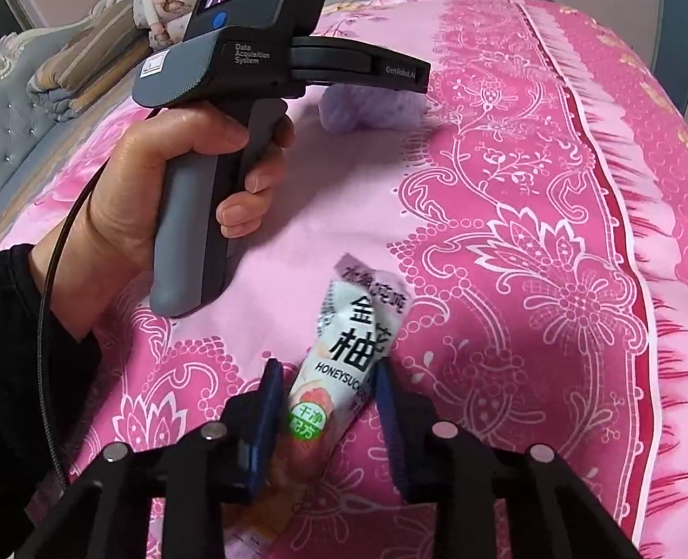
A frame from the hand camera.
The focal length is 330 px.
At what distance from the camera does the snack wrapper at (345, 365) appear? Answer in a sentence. From the lens, the snack wrapper at (345, 365) is about 0.108 m away.
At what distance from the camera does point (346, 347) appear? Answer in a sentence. From the lens, point (346, 347) is about 0.111 m away.
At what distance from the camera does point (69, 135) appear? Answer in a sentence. From the lens, point (69, 135) is about 0.825 m away.
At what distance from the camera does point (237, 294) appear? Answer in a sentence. From the lens, point (237, 294) is about 0.162 m away.
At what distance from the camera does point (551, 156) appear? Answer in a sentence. From the lens, point (551, 156) is about 0.171 m away.
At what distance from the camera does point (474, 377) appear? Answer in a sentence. From the lens, point (474, 377) is about 0.111 m away.
